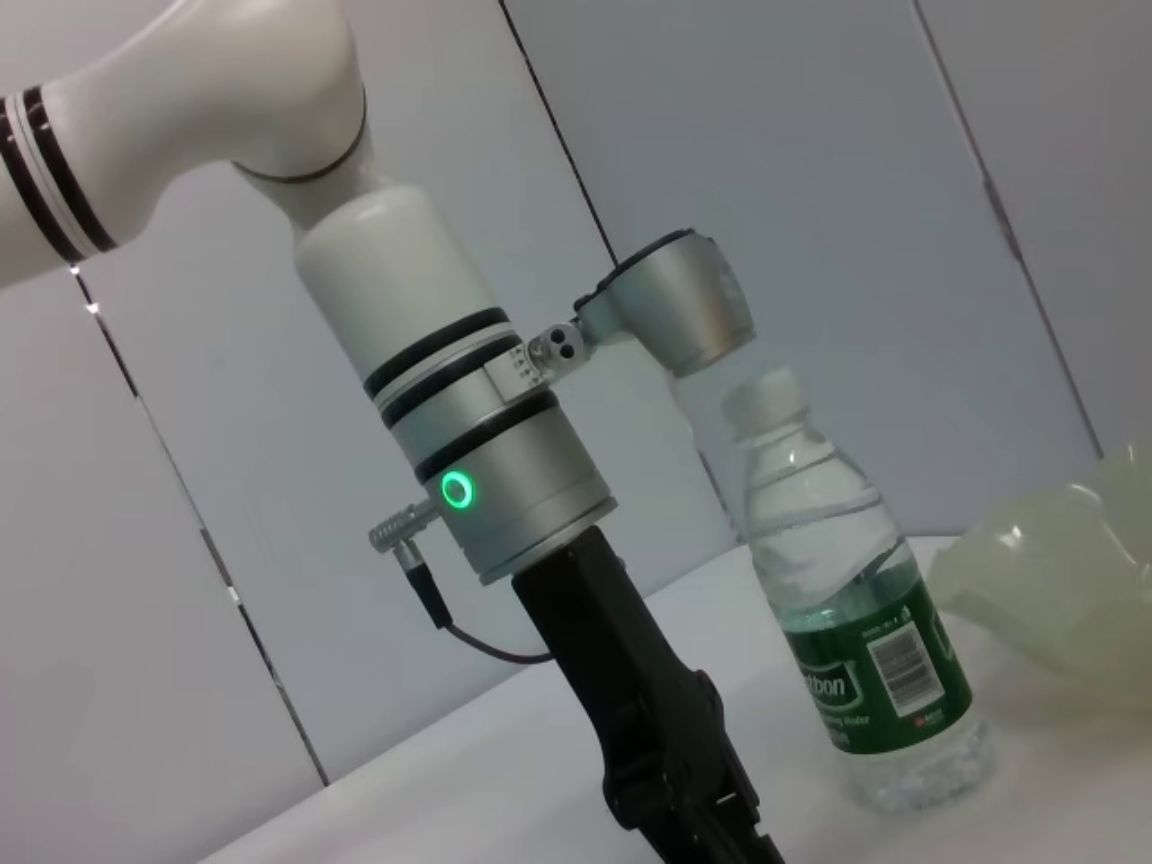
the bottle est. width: 2.2 in
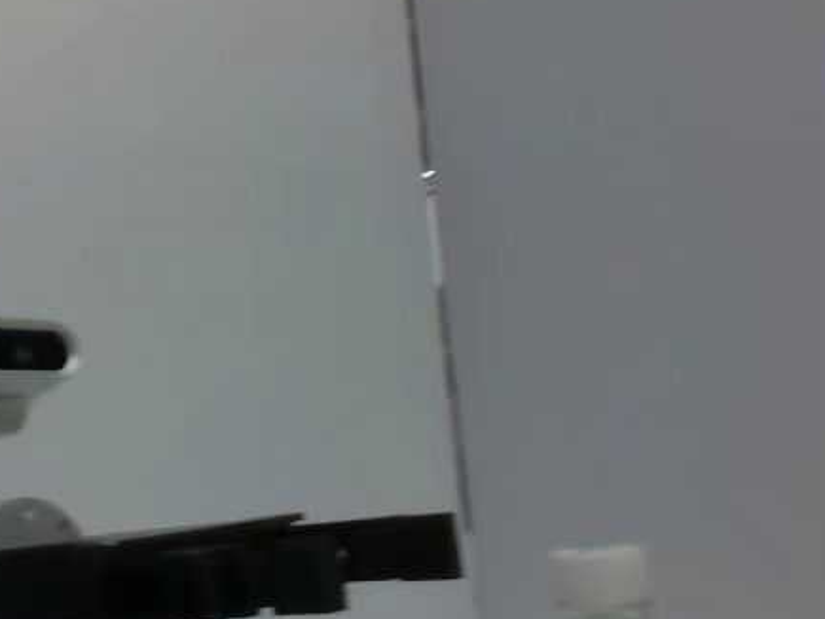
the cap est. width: 0.8 in
